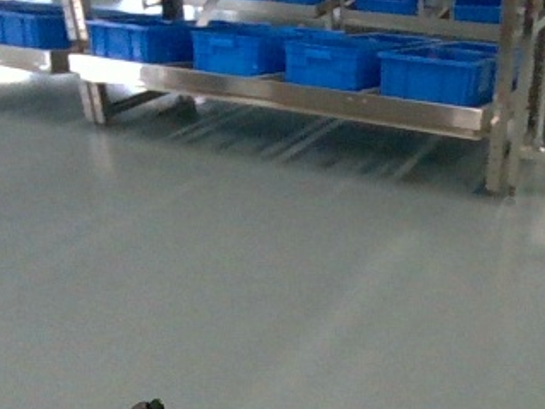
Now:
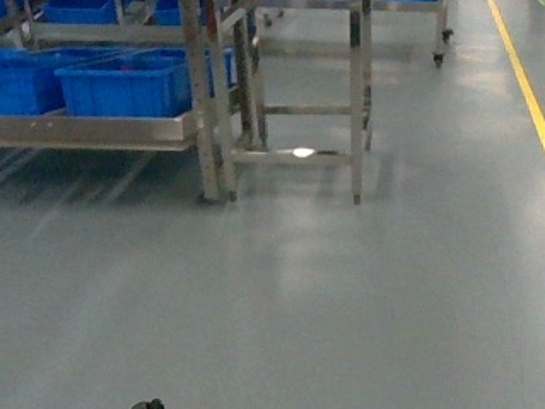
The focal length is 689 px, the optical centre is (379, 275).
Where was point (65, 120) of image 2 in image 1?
[378, 99]
